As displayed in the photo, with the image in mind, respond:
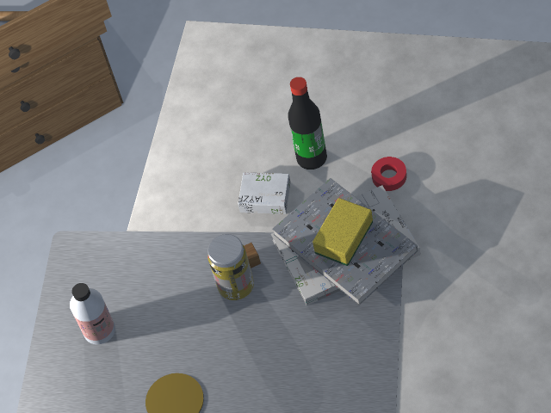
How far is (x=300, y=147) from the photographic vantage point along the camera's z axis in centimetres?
268.3

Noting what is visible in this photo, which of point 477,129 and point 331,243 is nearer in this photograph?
point 331,243

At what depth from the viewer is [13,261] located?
3827 mm

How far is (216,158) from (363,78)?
340 millimetres

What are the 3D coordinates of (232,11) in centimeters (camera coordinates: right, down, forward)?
(-12.7, -57.9, 421.8)

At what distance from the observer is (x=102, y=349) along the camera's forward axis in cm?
257.5

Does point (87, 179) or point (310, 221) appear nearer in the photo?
point (310, 221)

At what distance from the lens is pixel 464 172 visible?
2.689 meters

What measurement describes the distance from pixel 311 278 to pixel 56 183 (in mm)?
1546

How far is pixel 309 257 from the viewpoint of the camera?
2574 mm

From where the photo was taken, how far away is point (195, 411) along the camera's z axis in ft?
8.128

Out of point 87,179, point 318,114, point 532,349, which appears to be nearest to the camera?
point 532,349

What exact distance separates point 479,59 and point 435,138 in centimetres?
21.0

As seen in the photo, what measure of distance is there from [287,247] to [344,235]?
0.128 meters

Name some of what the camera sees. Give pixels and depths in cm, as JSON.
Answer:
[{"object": "sponge", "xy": [343, 231], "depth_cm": 254.8}]

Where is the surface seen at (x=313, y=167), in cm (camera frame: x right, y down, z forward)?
(7.4, -7.5, 273.1)

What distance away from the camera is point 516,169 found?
2.677m

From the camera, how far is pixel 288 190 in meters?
2.710
